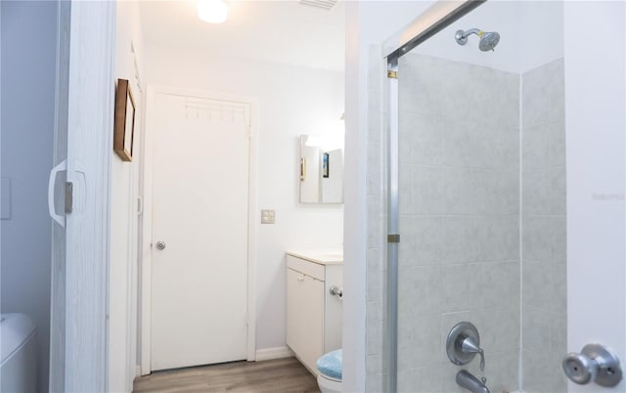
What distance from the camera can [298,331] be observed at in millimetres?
2752

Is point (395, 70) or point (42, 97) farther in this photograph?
point (395, 70)

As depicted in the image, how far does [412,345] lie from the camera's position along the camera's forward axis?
4.79ft

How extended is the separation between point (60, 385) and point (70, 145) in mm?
615

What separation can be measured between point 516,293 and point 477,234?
13.7 inches

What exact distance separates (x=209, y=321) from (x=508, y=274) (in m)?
2.17

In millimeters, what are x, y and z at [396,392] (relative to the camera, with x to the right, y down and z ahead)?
(326, 765, 1418)

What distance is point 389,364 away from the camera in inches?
56.1

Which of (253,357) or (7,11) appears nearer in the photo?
(7,11)

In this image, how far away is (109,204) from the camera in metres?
1.04

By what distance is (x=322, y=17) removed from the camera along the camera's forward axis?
2.35m

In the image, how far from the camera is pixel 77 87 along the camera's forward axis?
0.93 meters

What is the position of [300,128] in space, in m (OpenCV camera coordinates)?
(-0.11, -0.59, 3.14)

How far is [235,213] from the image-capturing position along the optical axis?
2936 mm

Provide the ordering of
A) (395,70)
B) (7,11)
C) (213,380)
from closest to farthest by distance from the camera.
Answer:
1. (7,11)
2. (395,70)
3. (213,380)

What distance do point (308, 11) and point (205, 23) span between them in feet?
2.35

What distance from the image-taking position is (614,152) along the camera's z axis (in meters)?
0.58

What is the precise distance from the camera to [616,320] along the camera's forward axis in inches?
22.2

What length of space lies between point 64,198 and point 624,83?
118cm

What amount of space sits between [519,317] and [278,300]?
1871 mm

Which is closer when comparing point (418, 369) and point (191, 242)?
point (418, 369)

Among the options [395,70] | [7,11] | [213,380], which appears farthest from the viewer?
[213,380]

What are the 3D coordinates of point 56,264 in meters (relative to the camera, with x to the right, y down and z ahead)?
(-0.65, 0.17, 0.92)
